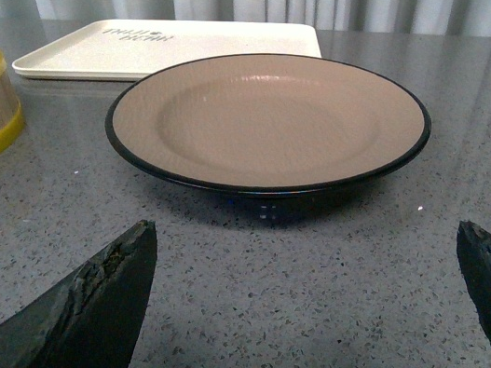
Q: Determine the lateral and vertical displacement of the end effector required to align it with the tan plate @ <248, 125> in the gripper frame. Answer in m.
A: left: 0.025 meters, then down: 0.064 meters
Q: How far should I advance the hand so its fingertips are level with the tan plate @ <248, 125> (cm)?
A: 19.4 centimeters
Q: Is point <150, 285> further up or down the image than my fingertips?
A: down
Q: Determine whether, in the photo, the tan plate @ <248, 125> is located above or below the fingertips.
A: above
